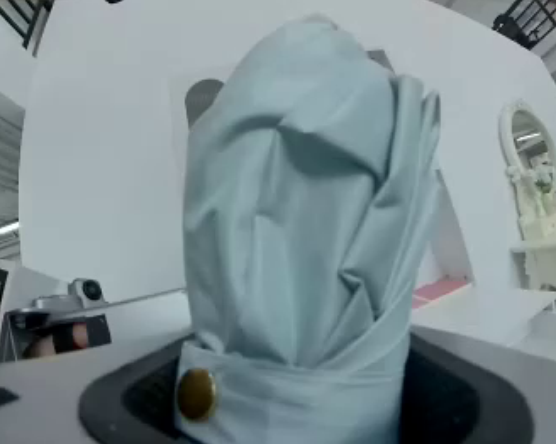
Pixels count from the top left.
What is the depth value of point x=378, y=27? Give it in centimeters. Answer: 125.3
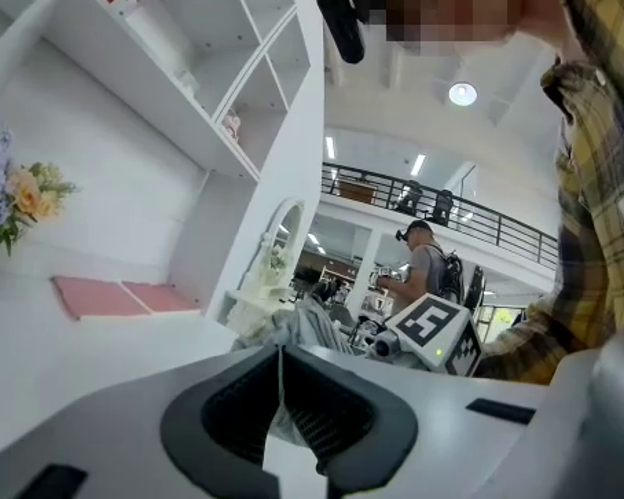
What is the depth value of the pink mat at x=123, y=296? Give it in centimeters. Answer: 41.5
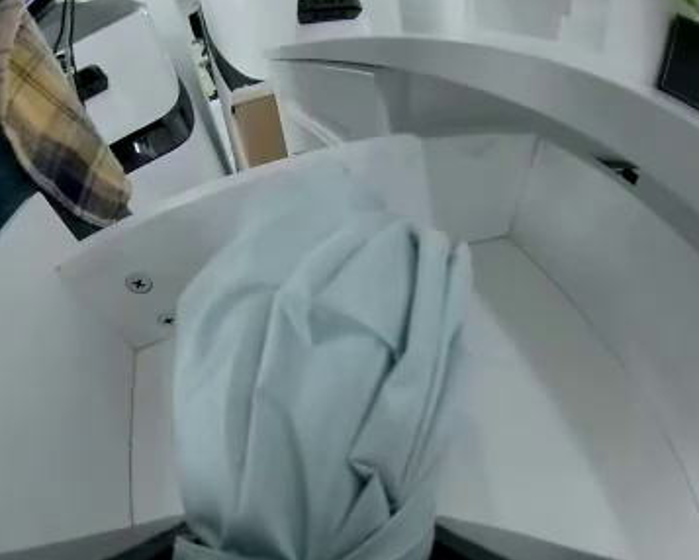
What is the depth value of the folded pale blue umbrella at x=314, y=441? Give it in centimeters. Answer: 6.3
